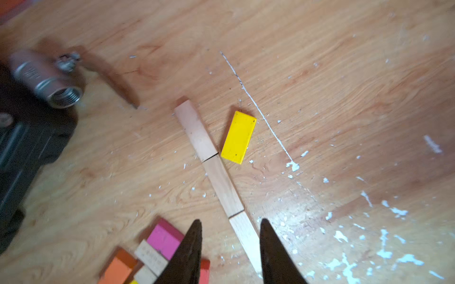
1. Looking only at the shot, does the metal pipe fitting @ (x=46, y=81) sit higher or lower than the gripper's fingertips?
Higher
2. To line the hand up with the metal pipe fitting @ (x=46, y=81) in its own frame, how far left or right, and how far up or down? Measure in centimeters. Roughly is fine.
Left: 22 centimeters, up: 6 centimeters
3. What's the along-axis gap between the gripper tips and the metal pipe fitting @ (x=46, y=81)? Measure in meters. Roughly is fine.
0.13 meters
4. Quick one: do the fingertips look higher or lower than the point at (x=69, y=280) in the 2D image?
Higher
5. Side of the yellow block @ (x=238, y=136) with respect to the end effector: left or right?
Right
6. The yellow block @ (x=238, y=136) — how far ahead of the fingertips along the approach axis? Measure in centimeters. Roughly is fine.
12 centimeters
